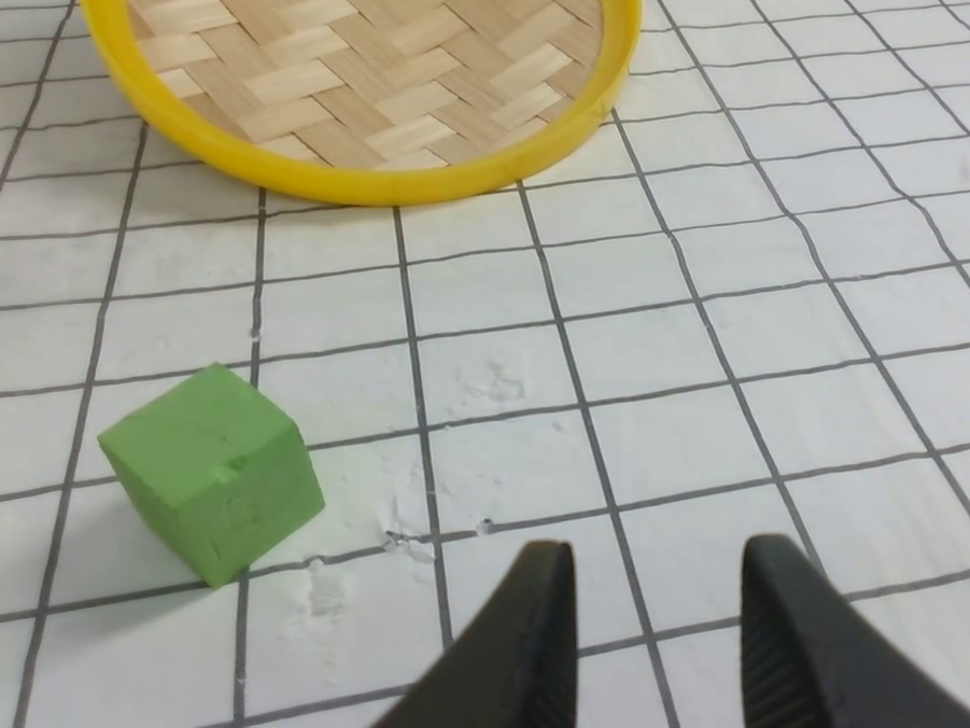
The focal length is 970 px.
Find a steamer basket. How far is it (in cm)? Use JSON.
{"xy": [367, 78], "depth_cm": 40.4}
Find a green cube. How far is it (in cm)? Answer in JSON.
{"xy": [205, 451], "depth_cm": 23.2}
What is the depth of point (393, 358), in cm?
30.8
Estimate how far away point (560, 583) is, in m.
0.10
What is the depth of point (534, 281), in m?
0.34
